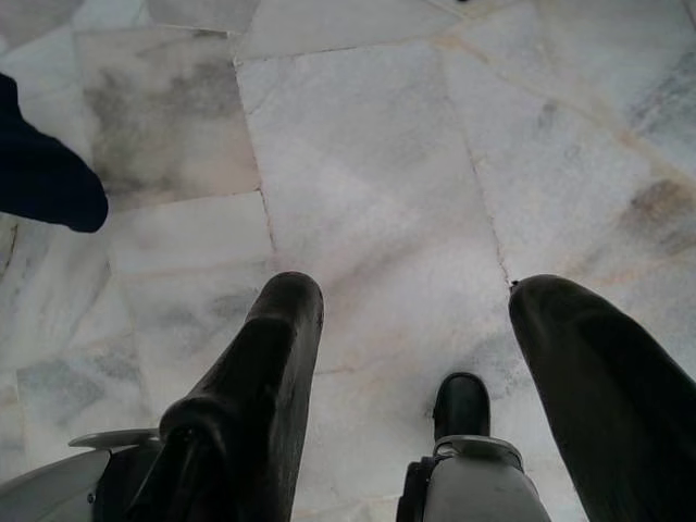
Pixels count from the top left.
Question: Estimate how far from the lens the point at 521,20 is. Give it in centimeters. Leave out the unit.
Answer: 64.7

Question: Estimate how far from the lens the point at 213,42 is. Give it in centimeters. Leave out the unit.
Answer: 76.8

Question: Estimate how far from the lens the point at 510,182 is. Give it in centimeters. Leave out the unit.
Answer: 62.9

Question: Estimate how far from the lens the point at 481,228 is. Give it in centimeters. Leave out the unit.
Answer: 63.1

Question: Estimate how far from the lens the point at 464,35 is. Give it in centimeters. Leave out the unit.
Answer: 66.4

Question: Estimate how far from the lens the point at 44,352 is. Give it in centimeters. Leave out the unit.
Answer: 78.9

